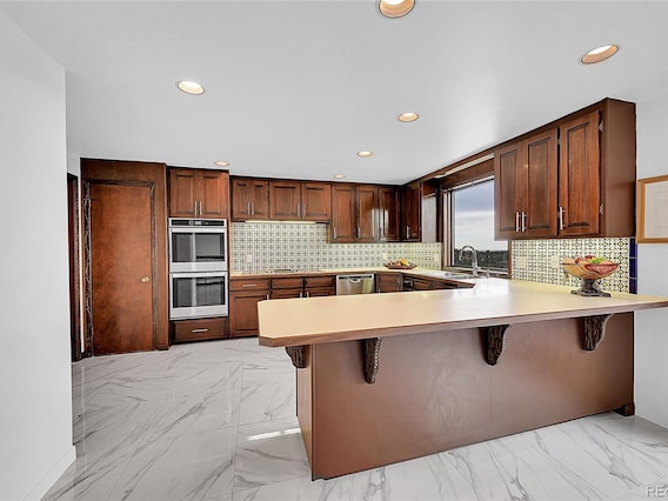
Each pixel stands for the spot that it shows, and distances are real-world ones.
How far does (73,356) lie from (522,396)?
14.0ft

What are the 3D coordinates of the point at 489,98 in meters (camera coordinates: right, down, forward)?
(1.02, -1.00, 2.16)

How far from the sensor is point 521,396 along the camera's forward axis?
7.07 ft

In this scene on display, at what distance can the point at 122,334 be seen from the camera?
3.94 m

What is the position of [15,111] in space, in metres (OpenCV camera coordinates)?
(-1.43, -0.63, 1.57)

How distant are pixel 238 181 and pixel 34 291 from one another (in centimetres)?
320

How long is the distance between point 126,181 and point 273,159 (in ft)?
5.57

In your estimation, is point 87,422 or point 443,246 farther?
point 443,246

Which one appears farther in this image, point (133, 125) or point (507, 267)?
point (507, 267)

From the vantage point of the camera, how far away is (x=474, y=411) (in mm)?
2051

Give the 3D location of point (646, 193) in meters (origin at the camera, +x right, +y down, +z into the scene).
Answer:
(2.10, -0.38, 2.18)

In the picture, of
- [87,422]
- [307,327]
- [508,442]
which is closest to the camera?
[307,327]

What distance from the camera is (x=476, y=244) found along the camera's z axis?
4.22 metres

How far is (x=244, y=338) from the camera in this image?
179 inches

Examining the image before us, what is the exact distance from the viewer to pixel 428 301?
2.15 meters

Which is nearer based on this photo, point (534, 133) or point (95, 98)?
point (95, 98)

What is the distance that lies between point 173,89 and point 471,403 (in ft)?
8.77

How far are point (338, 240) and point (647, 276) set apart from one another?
3.55 meters

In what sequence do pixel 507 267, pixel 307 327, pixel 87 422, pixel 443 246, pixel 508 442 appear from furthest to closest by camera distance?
pixel 443 246 > pixel 507 267 > pixel 87 422 > pixel 508 442 > pixel 307 327

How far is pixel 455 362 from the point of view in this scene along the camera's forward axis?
202 centimetres

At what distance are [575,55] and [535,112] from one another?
0.76 meters

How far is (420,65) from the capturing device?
1.77 meters

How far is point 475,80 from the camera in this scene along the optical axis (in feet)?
6.35
